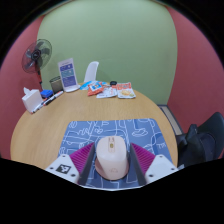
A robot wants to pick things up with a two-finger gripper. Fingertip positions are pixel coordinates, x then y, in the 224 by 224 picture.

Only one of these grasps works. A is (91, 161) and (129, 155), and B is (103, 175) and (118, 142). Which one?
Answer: A

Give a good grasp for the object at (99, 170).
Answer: [[91, 158], [131, 157]]

